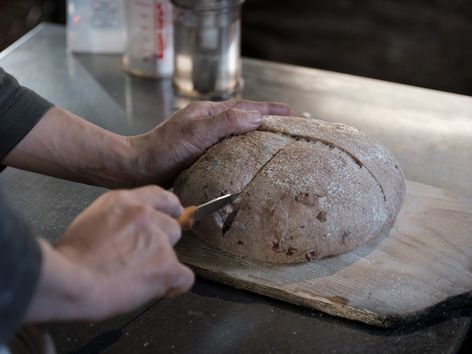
Query: depth from camera for the round bread loaf located at (295, 190)
Measure in cm.
Result: 78.6 cm
Query: What's nearer the camera in this picture, the spot at pixel (434, 212) or the small knife located at (203, 210)?
Result: The small knife located at (203, 210)
Query: Depth of the spot at pixel (270, 177) from the viewer, in cm?
Result: 80.2 cm
Query: i need the depth for the spot at pixel (19, 98)
Measure in cm.
Result: 86.0 cm
Query: So how far away from us is the spot at pixel (426, 298) in this picture, in cm?
Result: 76.8 cm
Query: I'm wondering how far the round bread loaf located at (295, 190) is from the small knife located at (203, 210). Measure in cm.
Result: 10.5 cm
Query: how far the spot at pixel (270, 177) from the spot at pixel (19, 98)
Measure in cm.
Result: 31.8 cm
